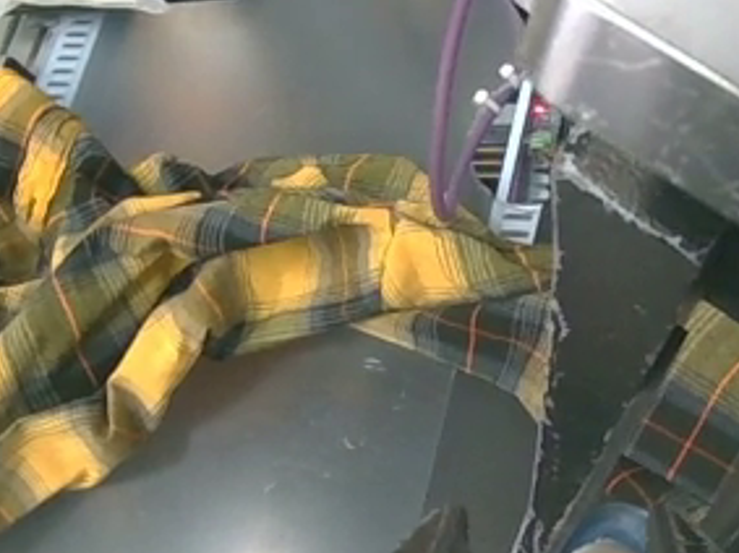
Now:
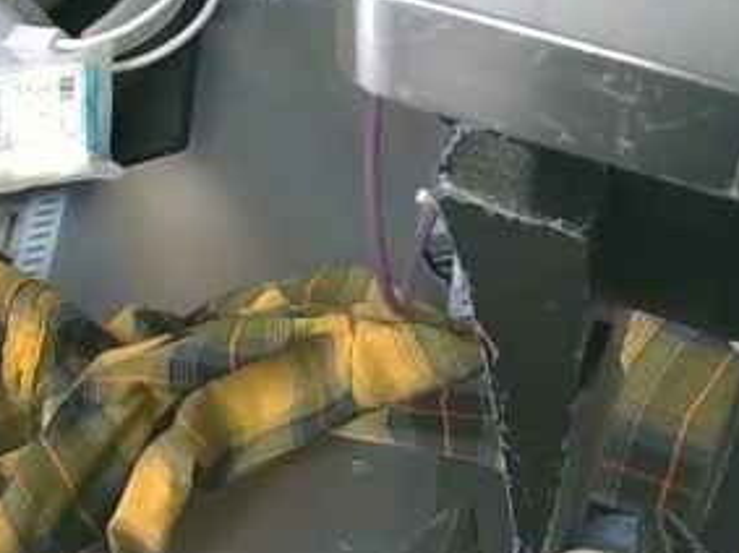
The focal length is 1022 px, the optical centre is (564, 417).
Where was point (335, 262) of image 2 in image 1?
[380, 148]
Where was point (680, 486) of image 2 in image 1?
[701, 449]
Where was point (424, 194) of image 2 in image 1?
[484, 99]
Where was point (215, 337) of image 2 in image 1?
[248, 208]
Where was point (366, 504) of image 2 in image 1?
[375, 404]
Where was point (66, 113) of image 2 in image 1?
out of view
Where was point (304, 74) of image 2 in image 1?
out of view
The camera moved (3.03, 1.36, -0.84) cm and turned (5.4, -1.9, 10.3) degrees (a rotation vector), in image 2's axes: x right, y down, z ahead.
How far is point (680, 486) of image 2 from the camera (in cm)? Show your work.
Same point in image 1: (701, 449)
Lens distortion: small
With the camera's turn undone = (701, 449) rotated by (-5.4, 1.9, -10.3) degrees = (749, 517)
Disparity in x = 749 - 680 = 69 px
Pixels from centre = 749 - 564 = 185 px
Depth = (focal length × move right - pixels from centre × move ahead) / disparity = (1022 × 3.03 - 185 × (-0.84)) / 69 = (3096.66 - (-155.4)) / 69 = 3252.06 / 69 = 47.1 cm
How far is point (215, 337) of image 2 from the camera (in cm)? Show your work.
Same point in image 1: (248, 208)
Lens distortion: small
With the camera's turn undone = (248, 208) rotated by (-5.4, 1.9, -10.3) degrees = (265, 363)
Disparity in x = 265 - 215 = 50 px
Pixels from centre = 265 - 564 = -299 px
Depth = (focal length × move right - pixels from centre × move ahead) / disparity = (1022 × 3.03 - (-299) × (-0.84)) / 50 = (3096.66 - 251.16) / 50 = 2845.5 / 50 = 56.9 cm
